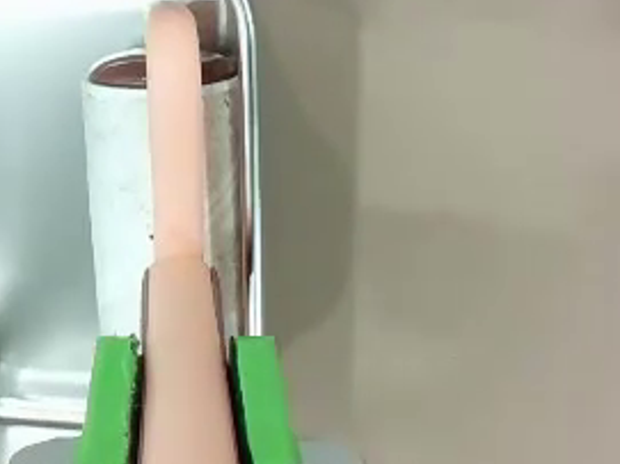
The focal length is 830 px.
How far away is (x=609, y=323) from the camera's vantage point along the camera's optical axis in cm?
27.6

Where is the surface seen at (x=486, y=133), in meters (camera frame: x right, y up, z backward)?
(0.055, 0.030, -0.250)

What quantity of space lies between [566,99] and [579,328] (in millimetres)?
81

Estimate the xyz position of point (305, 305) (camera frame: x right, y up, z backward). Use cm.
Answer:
(-0.1, -2.4, -27.4)

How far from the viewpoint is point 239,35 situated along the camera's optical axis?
7.16 inches

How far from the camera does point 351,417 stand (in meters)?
0.291

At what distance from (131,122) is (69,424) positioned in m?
0.133

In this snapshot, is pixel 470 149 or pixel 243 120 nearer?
pixel 243 120

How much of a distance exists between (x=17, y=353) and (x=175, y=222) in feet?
0.479

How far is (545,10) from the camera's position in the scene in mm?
235

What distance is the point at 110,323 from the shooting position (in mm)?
228

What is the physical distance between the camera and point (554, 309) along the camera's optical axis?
27.4 centimetres

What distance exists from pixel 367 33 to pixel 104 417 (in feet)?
0.503

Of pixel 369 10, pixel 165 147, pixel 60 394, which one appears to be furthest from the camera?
pixel 60 394

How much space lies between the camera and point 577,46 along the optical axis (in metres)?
0.240

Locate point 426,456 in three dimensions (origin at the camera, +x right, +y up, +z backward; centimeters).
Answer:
(4.4, -8.2, -29.8)

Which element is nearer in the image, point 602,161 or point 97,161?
point 97,161

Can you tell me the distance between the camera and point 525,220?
261 mm

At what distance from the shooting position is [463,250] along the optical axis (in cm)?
26.6

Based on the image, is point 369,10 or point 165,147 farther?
point 369,10

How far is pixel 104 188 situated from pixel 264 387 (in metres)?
0.099

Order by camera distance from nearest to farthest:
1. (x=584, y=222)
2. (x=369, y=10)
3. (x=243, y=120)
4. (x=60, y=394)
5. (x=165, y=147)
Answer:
(x=165, y=147) → (x=243, y=120) → (x=369, y=10) → (x=584, y=222) → (x=60, y=394)

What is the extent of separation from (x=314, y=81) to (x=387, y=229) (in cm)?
5.3
